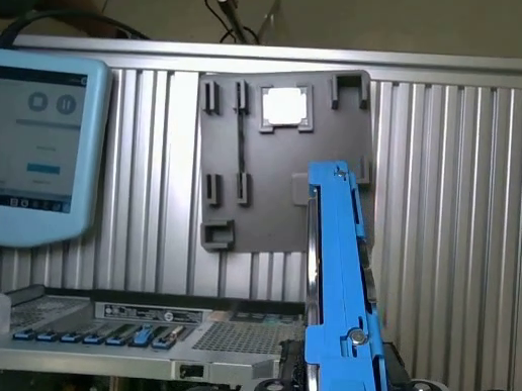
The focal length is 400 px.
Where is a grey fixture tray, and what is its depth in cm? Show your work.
Pixel: (268, 123)
Edges: (284, 73), (288, 251)
Size in the image = √((288 - 284)² + (251 - 73)²) = 178 px
True size ≈ 21.4 cm
Depth = focal length · true size / size in the image = 400 · 21.4 / 178 = 48.1 cm
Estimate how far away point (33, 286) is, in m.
0.473
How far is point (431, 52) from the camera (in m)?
1.344
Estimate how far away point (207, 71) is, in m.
0.491
